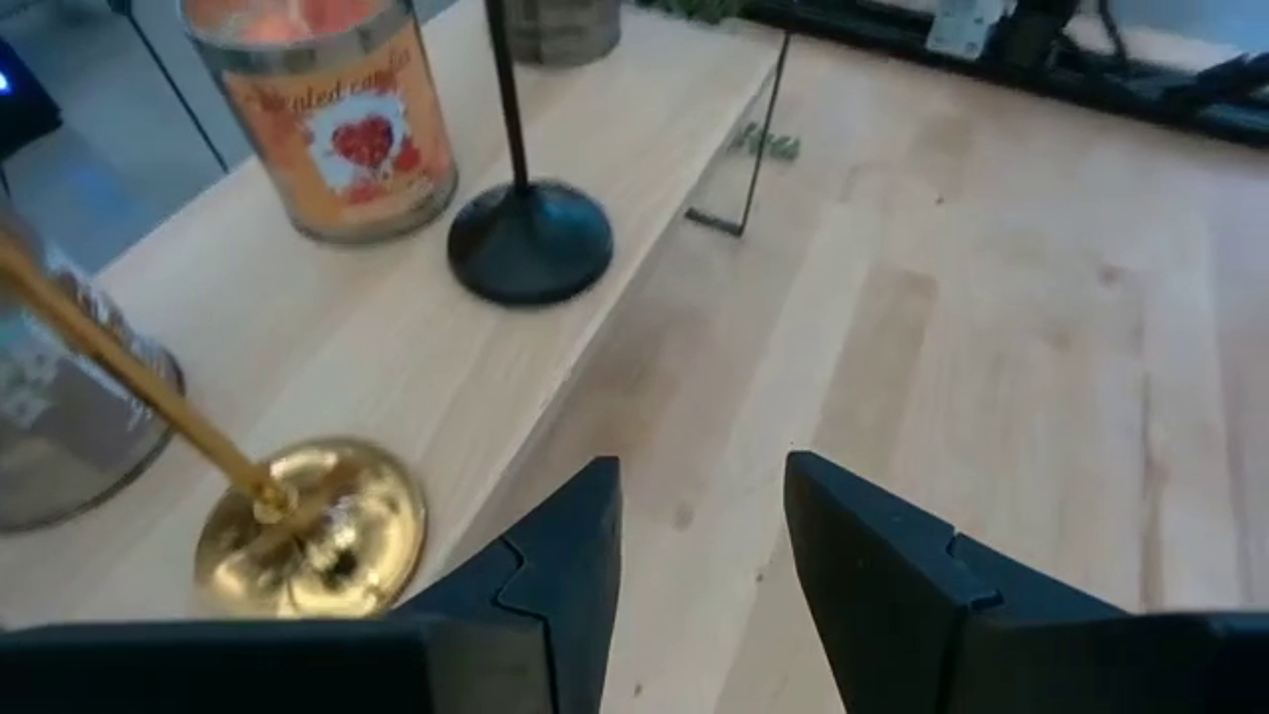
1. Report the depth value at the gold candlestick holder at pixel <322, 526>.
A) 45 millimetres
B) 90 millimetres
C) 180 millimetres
C)
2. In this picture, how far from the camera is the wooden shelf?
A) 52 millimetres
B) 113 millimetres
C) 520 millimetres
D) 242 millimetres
D)
